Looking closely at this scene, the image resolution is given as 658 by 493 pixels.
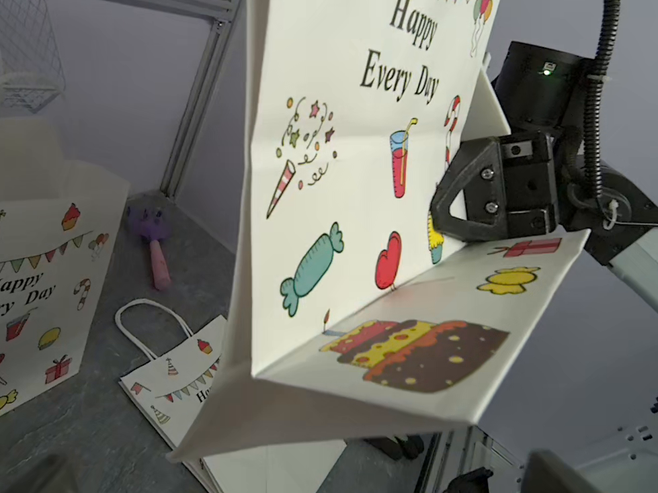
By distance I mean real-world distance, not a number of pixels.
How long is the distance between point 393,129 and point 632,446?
1.360ft

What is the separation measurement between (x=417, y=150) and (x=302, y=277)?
0.106 meters

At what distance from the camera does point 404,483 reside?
27.45 inches

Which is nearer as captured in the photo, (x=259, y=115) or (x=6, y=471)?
(x=259, y=115)

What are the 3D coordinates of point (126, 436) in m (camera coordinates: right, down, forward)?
(-0.244, 0.212, 0.534)

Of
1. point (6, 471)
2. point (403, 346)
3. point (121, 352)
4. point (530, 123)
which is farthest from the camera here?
point (121, 352)

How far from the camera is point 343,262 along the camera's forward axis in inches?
7.15

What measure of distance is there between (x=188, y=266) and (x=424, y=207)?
25.94 inches

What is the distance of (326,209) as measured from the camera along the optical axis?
168mm

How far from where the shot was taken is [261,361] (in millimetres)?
148

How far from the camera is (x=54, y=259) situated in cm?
41.2

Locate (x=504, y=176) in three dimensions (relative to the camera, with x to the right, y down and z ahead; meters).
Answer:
(0.110, -0.043, 0.297)

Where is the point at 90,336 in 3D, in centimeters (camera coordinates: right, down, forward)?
(-33.4, 11.6, 61.0)

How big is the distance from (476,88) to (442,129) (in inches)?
1.76

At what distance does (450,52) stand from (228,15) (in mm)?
726

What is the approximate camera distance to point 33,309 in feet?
1.406

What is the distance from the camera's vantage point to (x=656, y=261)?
0.373 meters

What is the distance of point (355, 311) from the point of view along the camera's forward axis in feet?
0.640

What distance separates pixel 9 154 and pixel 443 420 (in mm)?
502

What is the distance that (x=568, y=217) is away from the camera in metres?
0.346

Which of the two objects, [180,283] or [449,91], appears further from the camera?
[180,283]

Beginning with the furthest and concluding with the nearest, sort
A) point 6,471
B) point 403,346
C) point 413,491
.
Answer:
1. point 413,491
2. point 6,471
3. point 403,346

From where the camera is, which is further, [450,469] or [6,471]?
[450,469]
